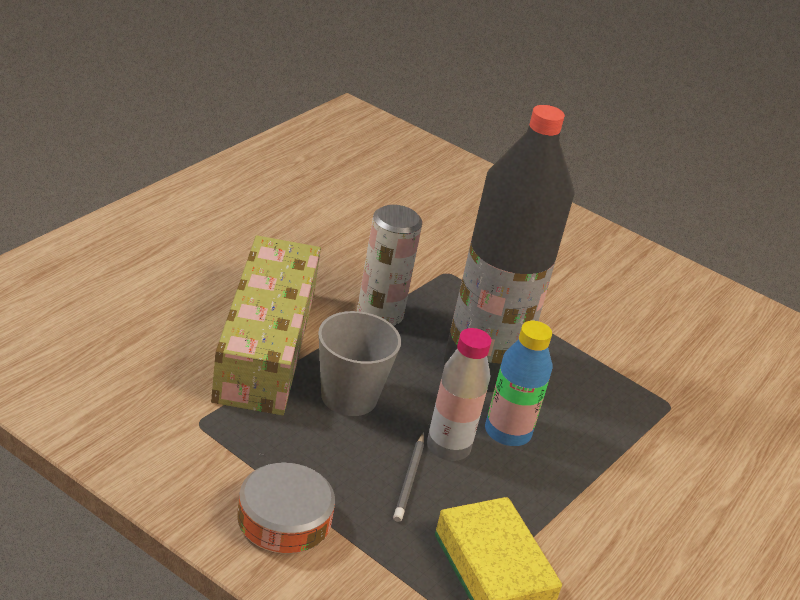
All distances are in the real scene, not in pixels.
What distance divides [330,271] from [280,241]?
106 millimetres

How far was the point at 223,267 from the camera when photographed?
1.395 metres

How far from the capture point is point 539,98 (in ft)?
13.169

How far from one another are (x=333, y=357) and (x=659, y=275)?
1.753ft

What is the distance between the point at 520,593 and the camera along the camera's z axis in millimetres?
1029

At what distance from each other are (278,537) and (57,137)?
8.273 ft

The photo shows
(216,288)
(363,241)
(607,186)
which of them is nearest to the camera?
(216,288)

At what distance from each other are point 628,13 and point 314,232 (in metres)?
3.570

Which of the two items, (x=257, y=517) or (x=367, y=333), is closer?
(x=257, y=517)

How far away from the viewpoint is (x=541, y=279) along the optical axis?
121.5 centimetres

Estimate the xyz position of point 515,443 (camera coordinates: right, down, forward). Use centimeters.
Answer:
(11.6, 14.5, 122.5)

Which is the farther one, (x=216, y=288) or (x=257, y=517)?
(x=216, y=288)

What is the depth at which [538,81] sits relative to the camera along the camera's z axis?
13.512 ft

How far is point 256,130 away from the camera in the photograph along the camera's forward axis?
11.625 ft

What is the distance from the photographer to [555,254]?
121.1cm

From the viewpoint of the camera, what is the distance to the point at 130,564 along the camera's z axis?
2198mm

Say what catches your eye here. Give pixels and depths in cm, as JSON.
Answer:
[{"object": "pencil", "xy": [409, 479], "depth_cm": 115.4}, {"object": "can", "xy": [390, 262], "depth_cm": 129.2}]

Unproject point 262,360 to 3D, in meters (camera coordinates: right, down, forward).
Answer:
(-0.132, 0.058, 1.169)
